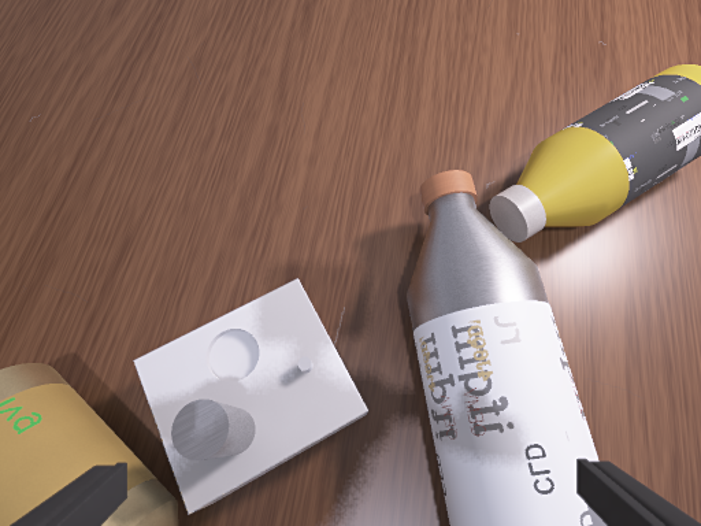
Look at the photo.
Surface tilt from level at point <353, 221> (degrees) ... 0
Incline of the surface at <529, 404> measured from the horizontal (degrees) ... 1
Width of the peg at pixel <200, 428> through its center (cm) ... 2.1
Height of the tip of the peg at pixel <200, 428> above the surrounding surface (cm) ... 4.7
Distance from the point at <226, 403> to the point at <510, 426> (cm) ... 12.5
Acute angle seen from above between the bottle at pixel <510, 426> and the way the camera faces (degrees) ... 7
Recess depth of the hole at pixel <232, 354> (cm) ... 0.5
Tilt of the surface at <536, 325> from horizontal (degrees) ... 25
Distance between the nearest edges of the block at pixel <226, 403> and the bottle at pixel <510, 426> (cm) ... 2.8
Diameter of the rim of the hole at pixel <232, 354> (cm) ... 2.6
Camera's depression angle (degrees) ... 68
